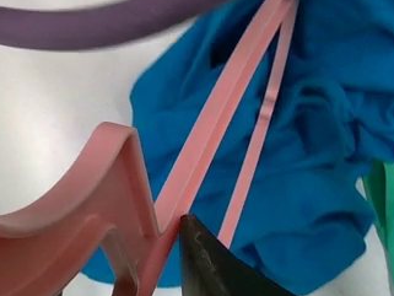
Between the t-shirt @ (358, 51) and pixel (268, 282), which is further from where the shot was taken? the t-shirt @ (358, 51)
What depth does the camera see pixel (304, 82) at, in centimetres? 33.0 cm
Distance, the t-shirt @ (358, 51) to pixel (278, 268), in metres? 0.158 m
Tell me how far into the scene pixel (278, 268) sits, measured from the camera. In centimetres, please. 30.6 cm
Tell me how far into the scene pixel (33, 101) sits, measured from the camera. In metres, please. 0.397 m
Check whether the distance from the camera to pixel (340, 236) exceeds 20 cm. yes
